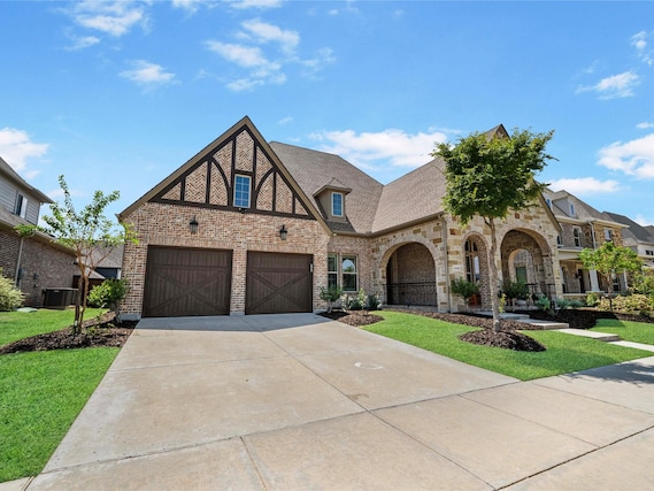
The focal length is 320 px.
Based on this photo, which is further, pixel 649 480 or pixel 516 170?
pixel 516 170

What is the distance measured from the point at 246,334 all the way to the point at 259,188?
647cm

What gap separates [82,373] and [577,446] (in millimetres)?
6419

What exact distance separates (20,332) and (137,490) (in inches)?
309

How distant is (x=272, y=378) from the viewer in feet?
16.3

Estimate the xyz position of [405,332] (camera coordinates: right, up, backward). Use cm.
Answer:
(214, -238, -863)

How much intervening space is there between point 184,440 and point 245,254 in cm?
948

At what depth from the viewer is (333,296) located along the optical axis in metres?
12.6

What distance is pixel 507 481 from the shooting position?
2452 millimetres

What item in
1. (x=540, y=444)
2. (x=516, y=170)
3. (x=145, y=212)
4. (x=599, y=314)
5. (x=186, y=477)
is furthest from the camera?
(x=599, y=314)

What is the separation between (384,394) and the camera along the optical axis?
438 centimetres

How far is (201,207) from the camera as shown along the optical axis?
11.8 meters

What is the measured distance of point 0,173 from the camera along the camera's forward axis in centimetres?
1622

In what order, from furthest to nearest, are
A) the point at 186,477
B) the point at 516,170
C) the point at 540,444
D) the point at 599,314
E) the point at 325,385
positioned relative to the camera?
the point at 599,314, the point at 516,170, the point at 325,385, the point at 540,444, the point at 186,477

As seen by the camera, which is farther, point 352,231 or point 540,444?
point 352,231

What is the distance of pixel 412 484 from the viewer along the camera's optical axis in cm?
240

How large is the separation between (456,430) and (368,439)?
1.00 meters

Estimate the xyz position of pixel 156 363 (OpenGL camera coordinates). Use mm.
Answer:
(-2934, -2041, -5523)

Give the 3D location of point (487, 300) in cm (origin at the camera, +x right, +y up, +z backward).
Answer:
(713, -244, -1392)

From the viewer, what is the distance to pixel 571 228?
25.2 m

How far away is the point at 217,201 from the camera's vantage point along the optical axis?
1209cm

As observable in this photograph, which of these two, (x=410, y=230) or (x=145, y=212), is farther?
(x=410, y=230)

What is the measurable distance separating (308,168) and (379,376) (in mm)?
15981
